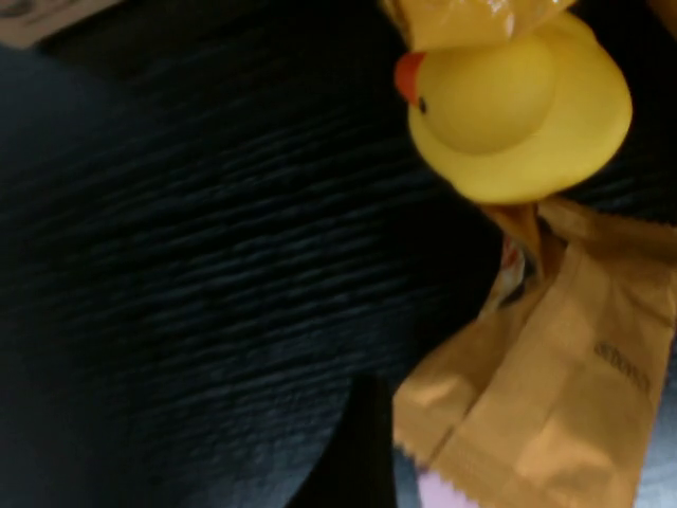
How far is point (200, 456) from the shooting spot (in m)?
0.176

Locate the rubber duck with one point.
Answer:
(508,106)

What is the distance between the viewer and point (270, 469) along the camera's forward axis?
79mm

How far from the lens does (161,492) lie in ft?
0.585

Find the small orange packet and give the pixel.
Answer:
(550, 401)

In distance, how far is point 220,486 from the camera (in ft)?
0.249

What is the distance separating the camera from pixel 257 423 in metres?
0.090
